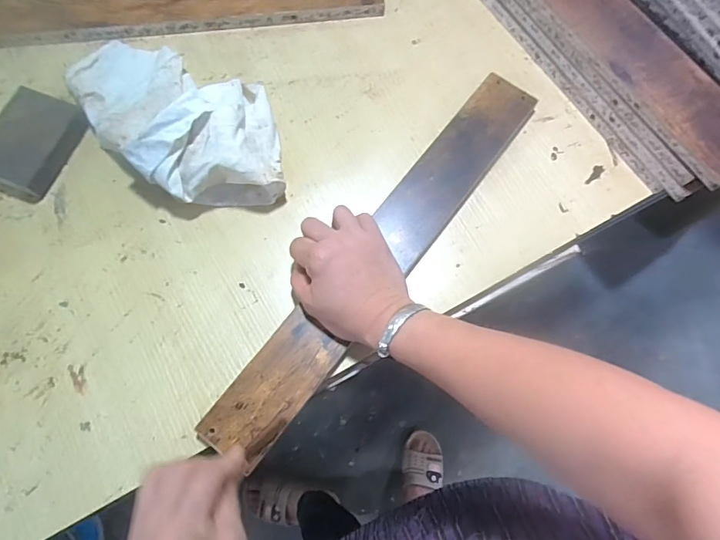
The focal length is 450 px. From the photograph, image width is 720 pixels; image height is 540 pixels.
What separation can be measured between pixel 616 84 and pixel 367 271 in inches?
12.39

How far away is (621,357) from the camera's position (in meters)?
1.373

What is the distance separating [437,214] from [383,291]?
0.364ft

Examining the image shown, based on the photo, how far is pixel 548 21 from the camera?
18.60 inches

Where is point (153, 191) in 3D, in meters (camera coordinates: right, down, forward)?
(-0.210, -0.080, 0.453)

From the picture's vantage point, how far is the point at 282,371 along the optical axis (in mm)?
389

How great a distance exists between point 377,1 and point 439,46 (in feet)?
0.290

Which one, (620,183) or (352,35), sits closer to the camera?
(620,183)

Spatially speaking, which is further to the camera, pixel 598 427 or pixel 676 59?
pixel 676 59

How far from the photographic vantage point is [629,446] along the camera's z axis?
0.210 m

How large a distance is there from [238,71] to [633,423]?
0.493m

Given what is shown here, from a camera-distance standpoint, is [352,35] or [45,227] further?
[352,35]

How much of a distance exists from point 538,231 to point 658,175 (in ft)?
0.436

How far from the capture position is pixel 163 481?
0.318 meters

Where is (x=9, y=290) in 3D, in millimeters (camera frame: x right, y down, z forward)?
(-327, 19, 415)

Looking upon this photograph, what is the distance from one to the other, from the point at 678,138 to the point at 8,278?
64.1cm

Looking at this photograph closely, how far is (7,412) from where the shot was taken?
1.263 ft

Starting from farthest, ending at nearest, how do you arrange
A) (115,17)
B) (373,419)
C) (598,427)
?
(373,419), (115,17), (598,427)

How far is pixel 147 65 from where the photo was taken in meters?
0.490

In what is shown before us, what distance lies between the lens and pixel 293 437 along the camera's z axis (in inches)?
48.14

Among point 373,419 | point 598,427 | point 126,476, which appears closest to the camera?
point 598,427

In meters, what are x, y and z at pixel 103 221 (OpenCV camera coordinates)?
(-0.253, -0.048, 0.440)

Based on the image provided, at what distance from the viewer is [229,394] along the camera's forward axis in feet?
1.257
